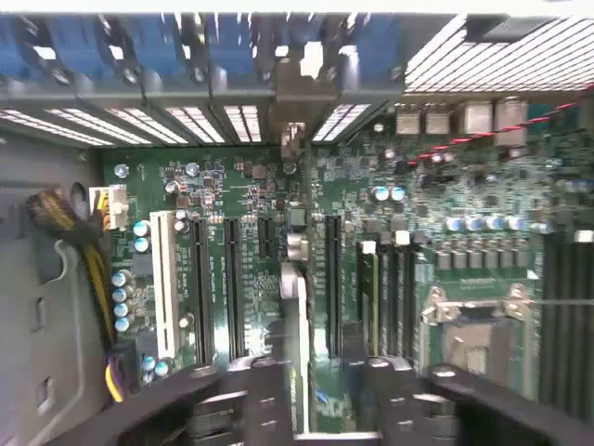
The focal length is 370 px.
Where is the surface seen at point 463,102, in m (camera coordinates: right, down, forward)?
(0.092, -0.069, 0.200)

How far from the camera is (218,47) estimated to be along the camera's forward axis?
0.098m

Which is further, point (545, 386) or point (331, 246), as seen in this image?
point (545, 386)

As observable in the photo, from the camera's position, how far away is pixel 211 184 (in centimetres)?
22.1

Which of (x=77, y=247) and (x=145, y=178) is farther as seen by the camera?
(x=145, y=178)

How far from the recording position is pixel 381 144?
22.5cm

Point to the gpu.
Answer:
(294, 316)

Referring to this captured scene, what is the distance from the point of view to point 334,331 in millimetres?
231

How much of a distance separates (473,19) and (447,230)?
0.541ft

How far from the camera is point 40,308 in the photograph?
16.6 centimetres

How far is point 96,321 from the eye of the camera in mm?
214

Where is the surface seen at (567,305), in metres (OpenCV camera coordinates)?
(0.182, 0.052, 0.242)

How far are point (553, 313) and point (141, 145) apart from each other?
28.3 cm

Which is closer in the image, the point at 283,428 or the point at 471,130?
the point at 283,428

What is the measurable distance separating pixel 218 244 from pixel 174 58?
137mm

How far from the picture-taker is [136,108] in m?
0.126

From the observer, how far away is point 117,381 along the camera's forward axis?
0.637 ft

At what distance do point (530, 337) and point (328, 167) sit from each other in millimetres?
177
